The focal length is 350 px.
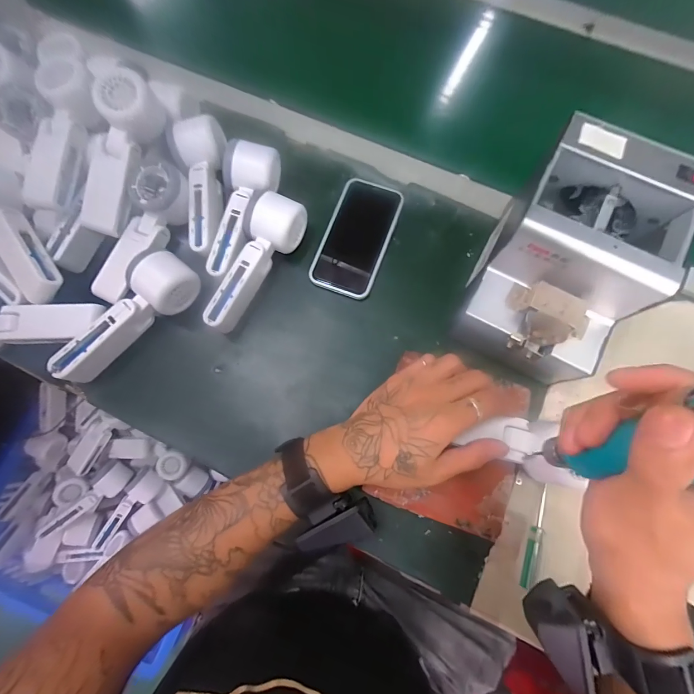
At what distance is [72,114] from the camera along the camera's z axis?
37.1 cm

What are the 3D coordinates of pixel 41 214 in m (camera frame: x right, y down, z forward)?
(-0.332, -0.144, 0.385)

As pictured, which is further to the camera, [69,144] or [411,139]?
[411,139]

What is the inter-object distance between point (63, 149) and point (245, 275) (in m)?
0.227

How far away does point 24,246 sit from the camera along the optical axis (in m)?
0.357

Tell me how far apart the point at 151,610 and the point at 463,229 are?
0.474 metres

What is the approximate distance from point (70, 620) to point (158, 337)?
242 millimetres

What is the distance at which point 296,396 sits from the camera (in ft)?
1.301

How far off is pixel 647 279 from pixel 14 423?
899 mm

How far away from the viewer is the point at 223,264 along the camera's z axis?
37.9 cm

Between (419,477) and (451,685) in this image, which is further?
(451,685)

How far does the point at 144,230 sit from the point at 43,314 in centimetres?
14.2

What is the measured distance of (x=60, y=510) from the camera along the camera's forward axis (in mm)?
626

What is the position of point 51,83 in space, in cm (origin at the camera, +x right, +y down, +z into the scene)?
(-30.0, -26.7, 36.0)

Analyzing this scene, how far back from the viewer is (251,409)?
0.395m

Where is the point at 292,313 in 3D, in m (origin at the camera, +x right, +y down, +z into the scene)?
(-0.063, -0.038, 0.405)

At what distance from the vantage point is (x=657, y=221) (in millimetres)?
305

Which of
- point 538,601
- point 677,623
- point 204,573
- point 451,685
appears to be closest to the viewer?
point 677,623

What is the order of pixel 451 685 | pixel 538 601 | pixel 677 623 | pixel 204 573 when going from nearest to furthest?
pixel 677 623, pixel 538 601, pixel 204 573, pixel 451 685

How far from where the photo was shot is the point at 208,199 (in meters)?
0.387

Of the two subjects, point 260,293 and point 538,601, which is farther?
point 260,293

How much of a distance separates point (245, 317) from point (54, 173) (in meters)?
0.242

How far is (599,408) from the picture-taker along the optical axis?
19.9 cm
